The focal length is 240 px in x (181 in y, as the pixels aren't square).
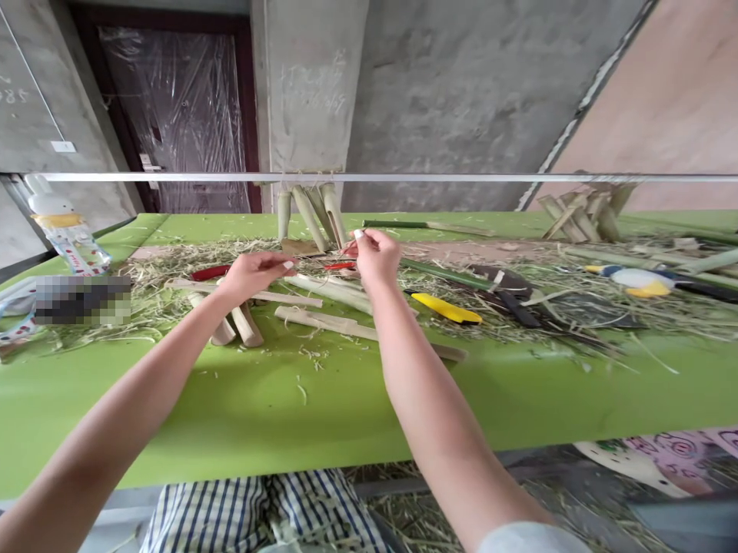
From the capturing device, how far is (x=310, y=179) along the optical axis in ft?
2.16

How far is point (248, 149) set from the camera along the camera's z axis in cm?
166.0

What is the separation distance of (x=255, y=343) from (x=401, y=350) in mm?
184

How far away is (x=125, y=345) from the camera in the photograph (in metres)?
0.26

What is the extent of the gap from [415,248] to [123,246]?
0.93m

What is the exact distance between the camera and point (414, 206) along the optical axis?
2795 millimetres

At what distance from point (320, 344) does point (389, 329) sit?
0.329 ft

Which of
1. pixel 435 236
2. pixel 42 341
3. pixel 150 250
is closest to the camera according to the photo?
pixel 42 341

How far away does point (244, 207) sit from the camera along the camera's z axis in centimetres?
187.1

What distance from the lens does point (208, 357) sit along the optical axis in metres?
0.27

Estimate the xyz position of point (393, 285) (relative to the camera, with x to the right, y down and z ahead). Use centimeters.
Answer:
(2.8, 1.5, 33.7)

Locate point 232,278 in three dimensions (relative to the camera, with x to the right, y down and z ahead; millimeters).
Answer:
(-159, 3, 260)

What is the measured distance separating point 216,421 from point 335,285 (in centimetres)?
31.0

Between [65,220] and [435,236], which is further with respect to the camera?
[435,236]

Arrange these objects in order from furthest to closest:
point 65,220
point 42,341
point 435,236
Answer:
point 435,236 > point 65,220 > point 42,341

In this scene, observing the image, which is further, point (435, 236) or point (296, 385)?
point (435, 236)

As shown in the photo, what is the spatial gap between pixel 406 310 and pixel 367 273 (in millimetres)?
77

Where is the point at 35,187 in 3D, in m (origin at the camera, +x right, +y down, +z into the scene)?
(-0.614, -0.228, 0.294)

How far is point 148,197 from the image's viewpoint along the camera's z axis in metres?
1.55

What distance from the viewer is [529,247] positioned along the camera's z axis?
103.4cm

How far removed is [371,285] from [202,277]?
1.243 feet

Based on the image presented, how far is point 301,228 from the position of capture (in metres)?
0.95
